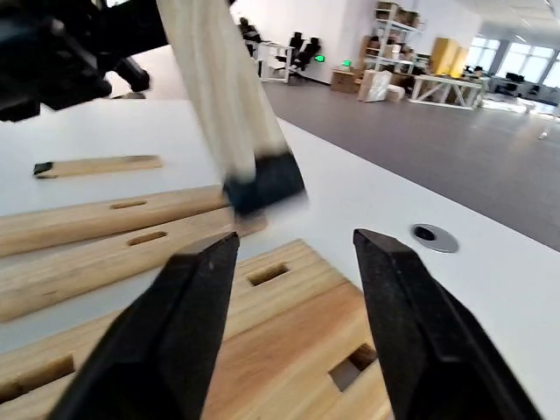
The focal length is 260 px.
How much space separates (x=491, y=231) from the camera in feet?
1.167

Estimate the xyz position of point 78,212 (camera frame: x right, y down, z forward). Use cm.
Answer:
(-20.2, -1.1, 25.8)

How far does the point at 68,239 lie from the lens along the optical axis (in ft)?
0.802

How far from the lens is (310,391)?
144 millimetres

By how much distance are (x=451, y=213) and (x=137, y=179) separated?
0.448 m

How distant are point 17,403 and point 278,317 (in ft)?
0.459

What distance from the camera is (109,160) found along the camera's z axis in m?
0.378

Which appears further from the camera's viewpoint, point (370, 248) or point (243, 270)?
point (243, 270)

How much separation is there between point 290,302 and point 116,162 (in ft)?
1.110

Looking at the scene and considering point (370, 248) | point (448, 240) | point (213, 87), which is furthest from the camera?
point (448, 240)

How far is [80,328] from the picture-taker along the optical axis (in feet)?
0.531

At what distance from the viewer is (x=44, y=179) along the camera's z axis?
1.120ft

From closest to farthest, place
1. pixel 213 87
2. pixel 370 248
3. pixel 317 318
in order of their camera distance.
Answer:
pixel 370 248, pixel 213 87, pixel 317 318

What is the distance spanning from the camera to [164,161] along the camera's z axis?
424mm

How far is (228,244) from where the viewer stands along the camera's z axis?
9.6 cm

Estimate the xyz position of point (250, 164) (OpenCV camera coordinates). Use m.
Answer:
(-0.018, -0.030, 0.137)

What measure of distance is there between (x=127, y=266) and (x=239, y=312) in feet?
0.361

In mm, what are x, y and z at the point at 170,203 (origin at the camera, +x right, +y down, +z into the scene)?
(-127, -22, 291)

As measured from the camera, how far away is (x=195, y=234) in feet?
0.841

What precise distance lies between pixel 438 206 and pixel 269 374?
36.0 centimetres

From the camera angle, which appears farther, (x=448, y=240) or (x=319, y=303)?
(x=448, y=240)

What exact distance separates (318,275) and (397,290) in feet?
0.501

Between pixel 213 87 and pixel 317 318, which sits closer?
pixel 213 87
